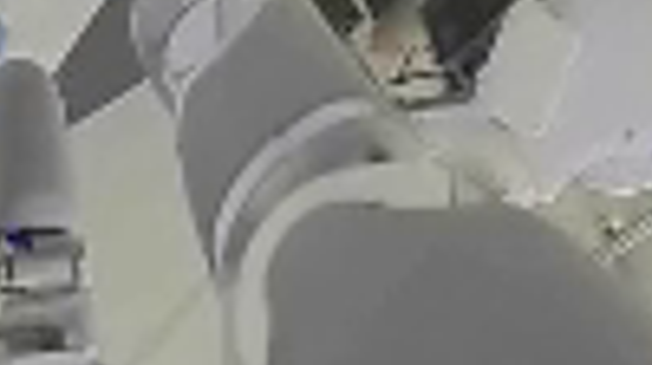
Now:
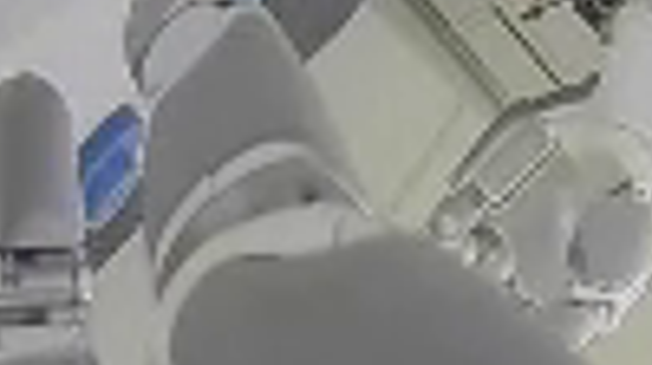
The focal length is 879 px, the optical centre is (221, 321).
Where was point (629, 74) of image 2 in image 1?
[511, 71]
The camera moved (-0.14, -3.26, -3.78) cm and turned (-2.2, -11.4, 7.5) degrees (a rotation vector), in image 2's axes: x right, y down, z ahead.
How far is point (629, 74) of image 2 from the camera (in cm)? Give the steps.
Same point in image 1: (511, 71)
Lens distortion: too large to triangulate
Estimated depth ≈ 39.4 cm
